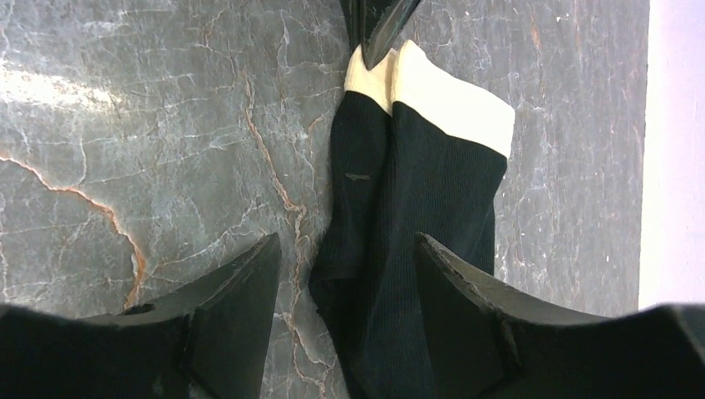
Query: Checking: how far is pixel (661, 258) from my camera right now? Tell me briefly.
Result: Measured from the camera, pixel (661, 258) is 0.529 meters away.
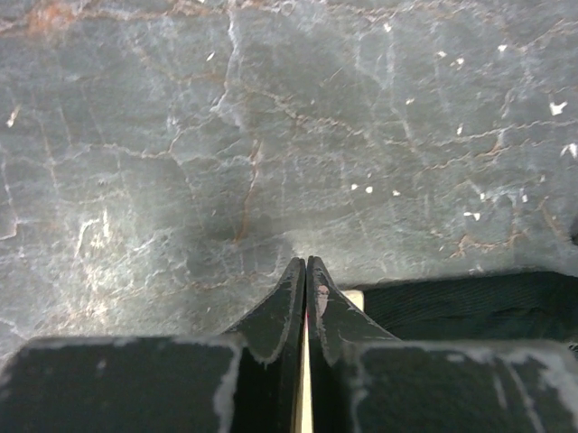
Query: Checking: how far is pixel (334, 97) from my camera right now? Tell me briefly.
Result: Measured from the camera, pixel (334, 97) is 0.166 meters away.
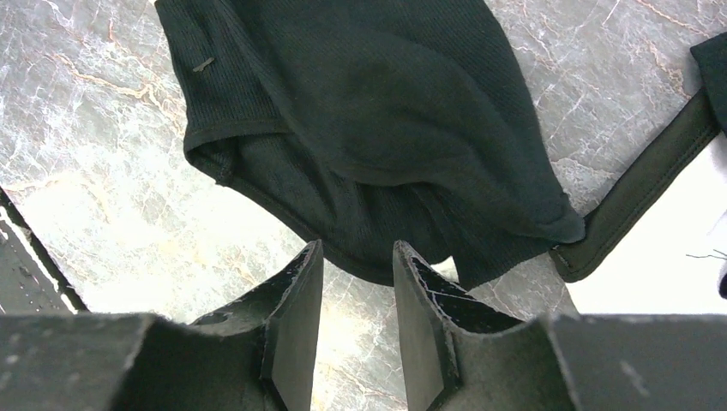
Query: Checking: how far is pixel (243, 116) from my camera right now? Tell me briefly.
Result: Measured from the camera, pixel (243, 116) is 0.186 meters away.
